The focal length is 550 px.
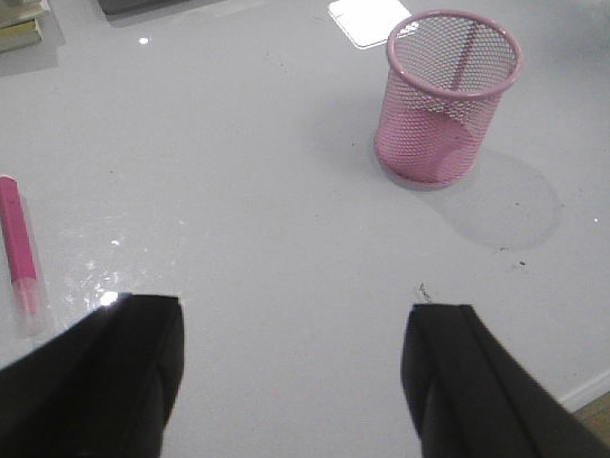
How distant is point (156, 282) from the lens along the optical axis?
37.6 cm

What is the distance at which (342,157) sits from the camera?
17.42 inches

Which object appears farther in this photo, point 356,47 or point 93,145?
point 356,47

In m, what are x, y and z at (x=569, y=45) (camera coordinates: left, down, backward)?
(-0.248, -0.173, -0.524)

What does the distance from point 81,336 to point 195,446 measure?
0.814 feet

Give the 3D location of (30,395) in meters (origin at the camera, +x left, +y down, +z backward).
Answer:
(0.039, 0.023, -0.079)

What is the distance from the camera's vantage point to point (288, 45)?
1.701ft

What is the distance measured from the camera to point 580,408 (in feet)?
1.105

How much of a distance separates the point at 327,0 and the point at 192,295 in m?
0.348

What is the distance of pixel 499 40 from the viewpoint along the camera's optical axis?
1.282 ft

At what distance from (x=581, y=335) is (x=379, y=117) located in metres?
0.226

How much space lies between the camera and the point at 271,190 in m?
0.423

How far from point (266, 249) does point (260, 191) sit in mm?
53

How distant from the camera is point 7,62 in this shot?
19.54 inches

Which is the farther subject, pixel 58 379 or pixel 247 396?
pixel 247 396

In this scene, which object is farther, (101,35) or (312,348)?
(101,35)

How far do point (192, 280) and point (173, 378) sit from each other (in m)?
0.275

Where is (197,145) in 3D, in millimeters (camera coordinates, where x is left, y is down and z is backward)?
(87, -68, -447)

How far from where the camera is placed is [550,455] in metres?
0.075

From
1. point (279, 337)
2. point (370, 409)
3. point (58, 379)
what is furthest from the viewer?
point (279, 337)

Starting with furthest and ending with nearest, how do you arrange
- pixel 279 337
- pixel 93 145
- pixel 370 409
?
1. pixel 93 145
2. pixel 279 337
3. pixel 370 409

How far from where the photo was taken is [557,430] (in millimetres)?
80

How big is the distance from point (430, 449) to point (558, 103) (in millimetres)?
455
